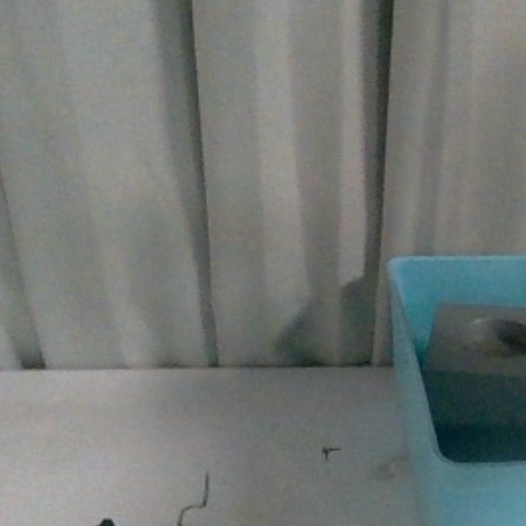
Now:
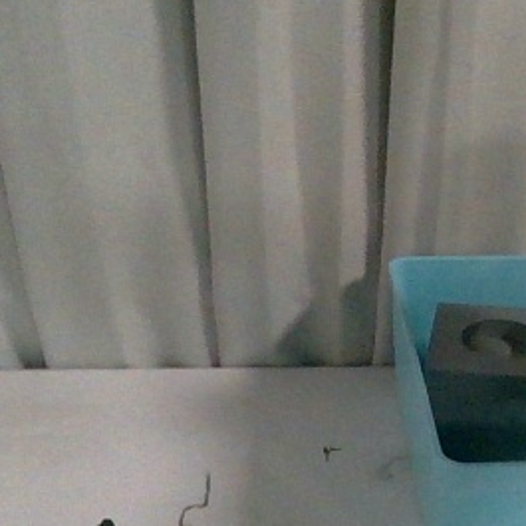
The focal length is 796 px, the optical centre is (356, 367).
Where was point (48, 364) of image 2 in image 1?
[47, 364]
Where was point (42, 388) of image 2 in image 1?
[41, 388]
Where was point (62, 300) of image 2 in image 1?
[61, 302]
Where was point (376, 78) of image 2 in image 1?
[374, 78]
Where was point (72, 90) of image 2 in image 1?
[70, 91]
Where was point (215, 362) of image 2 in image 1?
[214, 362]
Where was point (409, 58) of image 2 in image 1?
[408, 58]
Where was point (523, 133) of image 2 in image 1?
[521, 134]
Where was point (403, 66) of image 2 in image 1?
[402, 66]
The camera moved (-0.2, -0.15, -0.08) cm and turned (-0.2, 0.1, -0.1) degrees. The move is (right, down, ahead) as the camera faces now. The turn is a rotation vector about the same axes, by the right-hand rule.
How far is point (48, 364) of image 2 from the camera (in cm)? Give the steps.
Match in image 1: (47, 364)
Lens distortion: small
Corrected for the turn = (47, 364) rotated by (0.2, -0.1, 0.1) degrees = (45, 361)
Parallax in x = 45 - 48 = -3 px, too small to triangulate
Depth by eye ≈ 62.8 cm
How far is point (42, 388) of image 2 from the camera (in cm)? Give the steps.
Match in image 1: (41, 388)
Lens distortion: small
Corrected for the turn = (41, 388) rotated by (0.2, -0.1, 0.1) degrees = (39, 385)
Parallax in x = 39 - 42 = -3 px, too small to triangulate
Depth by eye ≈ 60.7 cm
